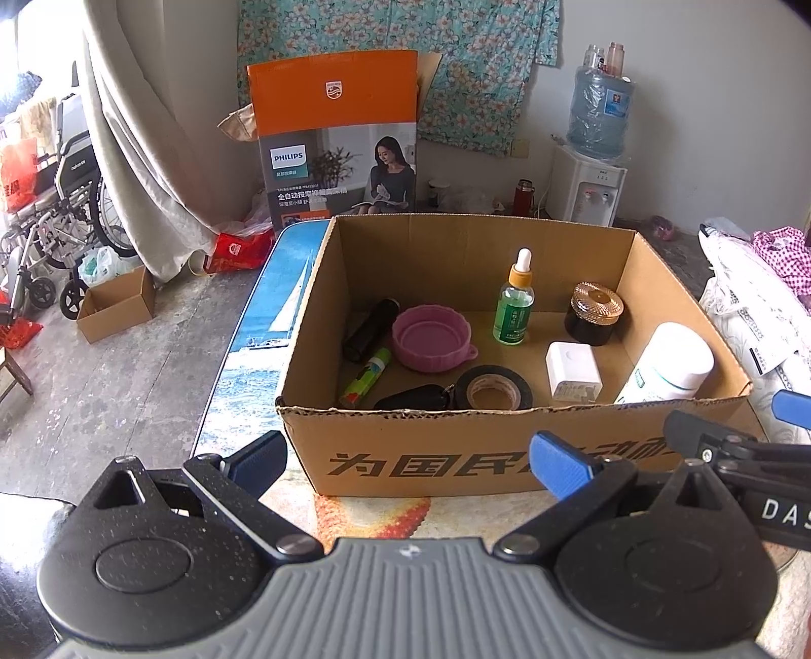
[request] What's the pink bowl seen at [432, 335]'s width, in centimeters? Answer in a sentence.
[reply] The physical width of the pink bowl seen at [432, 335] comes out to 7.7 cm.
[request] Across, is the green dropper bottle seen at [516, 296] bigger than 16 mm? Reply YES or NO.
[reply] YES
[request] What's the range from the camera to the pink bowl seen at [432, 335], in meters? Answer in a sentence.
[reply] In this image, the depth of the pink bowl seen at [432, 335] is roughly 0.365 m.
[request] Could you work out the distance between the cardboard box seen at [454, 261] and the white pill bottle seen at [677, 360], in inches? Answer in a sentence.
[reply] A straight line from the cardboard box seen at [454, 261] to the white pill bottle seen at [677, 360] would be 9.0 in long.
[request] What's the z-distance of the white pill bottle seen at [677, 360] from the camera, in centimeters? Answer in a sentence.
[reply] In this image, the depth of the white pill bottle seen at [677, 360] is roughly 20.8 cm.
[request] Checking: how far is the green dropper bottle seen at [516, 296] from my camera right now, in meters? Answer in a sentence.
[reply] The distance between the lens and the green dropper bottle seen at [516, 296] is 0.336 m.
